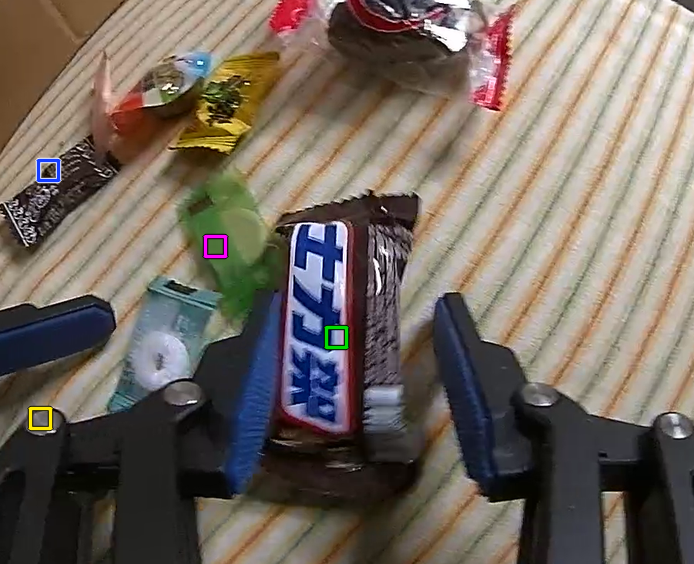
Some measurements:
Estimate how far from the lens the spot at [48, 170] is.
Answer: 15.4 cm
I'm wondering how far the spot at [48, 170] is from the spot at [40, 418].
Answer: 12.2 cm
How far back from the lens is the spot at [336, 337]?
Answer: 11.3 cm
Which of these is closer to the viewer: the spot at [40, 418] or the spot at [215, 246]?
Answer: the spot at [40, 418]
